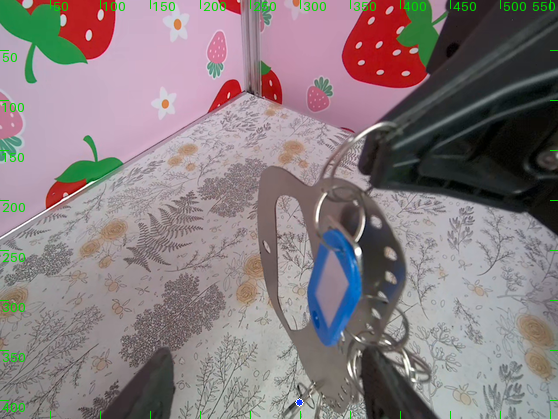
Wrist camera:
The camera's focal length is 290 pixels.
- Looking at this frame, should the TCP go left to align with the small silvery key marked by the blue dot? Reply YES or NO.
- NO
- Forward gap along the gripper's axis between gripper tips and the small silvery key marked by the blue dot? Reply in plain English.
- About 11.8 cm.
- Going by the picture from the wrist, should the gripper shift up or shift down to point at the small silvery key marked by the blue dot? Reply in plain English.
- That's a move down.
